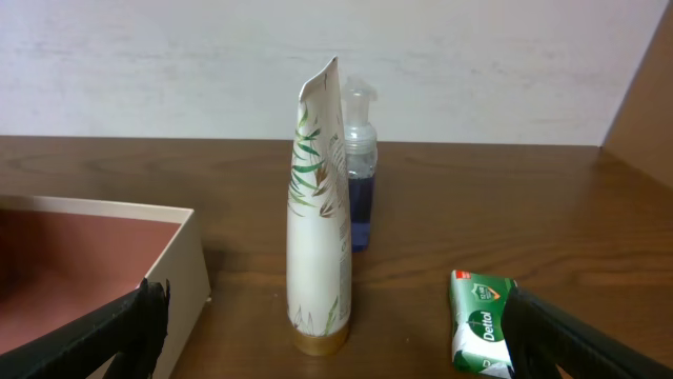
Is the robot's tool lined up with the white leaf-printed tube at (319, 211), allowing 43 mm of error? True or false? True
Exercise: find the lateral displacement from the fingertips to the green Dettol soap at (477, 294). (in mm) Use a full sentence. In the left-right direction, the green Dettol soap at (477, 294) is displaced from the claw by 121 mm right.
If the hand keeps moving straight where it points, how far until the fingertips are level with the green Dettol soap at (477, 294) (mm)? Use a full sentence. The forward distance from the fingertips along the approach axis to the green Dettol soap at (477, 294) is 153 mm.
What distance along the pointing axis separates the jaws from the white leaf-printed tube at (319, 211) (mm)? Use a full sentence. Projected onto the approach axis, the distance from the fingertips to the white leaf-printed tube at (319, 211) comes to 104 mm.
